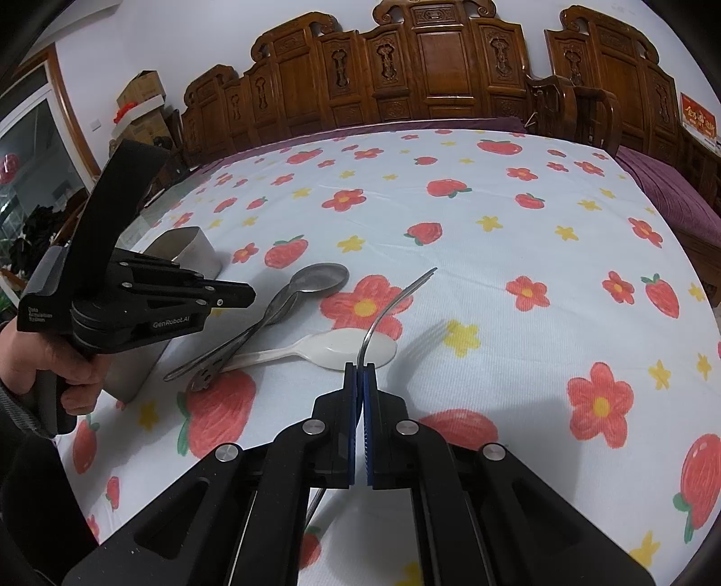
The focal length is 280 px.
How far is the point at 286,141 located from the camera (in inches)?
45.86

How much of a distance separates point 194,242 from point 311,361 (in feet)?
0.622

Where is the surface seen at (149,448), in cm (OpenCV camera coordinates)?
(-17.5, 12.1, 15.8)

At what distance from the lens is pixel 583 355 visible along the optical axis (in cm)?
13.5

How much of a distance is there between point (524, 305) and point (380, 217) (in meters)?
0.173

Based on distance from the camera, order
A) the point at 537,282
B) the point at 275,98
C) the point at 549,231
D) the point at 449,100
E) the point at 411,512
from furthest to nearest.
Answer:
the point at 275,98 → the point at 449,100 → the point at 549,231 → the point at 537,282 → the point at 411,512

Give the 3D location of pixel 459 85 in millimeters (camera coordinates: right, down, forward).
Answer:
(404, -875, 800)

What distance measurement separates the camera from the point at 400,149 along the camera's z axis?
0.417 metres

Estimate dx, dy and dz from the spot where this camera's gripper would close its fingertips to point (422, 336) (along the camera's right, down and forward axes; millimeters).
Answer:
(41, -15, 50)

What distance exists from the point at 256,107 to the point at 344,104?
0.554 m

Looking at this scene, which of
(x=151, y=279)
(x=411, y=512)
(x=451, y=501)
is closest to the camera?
(x=451, y=501)

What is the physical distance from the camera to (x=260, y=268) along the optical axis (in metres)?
0.275

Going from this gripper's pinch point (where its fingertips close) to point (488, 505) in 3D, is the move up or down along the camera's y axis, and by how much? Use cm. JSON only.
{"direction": "down", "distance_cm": 1.7}

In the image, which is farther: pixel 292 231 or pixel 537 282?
pixel 292 231

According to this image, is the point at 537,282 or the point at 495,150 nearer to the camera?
the point at 537,282

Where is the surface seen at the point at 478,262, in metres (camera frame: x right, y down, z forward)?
(0.098, -0.034, 0.210)

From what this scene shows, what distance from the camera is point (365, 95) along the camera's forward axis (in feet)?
3.193

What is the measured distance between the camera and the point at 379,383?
0.165 metres

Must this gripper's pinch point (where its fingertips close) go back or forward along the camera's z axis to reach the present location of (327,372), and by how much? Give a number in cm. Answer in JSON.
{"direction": "forward", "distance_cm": 4.8}

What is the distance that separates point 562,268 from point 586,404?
0.117m

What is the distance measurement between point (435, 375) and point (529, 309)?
0.085m

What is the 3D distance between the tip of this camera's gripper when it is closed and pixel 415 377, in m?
0.047

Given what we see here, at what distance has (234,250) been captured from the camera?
31.8 centimetres

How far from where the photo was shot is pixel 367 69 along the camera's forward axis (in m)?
0.894

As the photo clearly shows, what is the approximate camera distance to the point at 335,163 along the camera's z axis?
43.3 centimetres

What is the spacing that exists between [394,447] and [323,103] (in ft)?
4.639

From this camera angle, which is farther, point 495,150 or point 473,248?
point 495,150
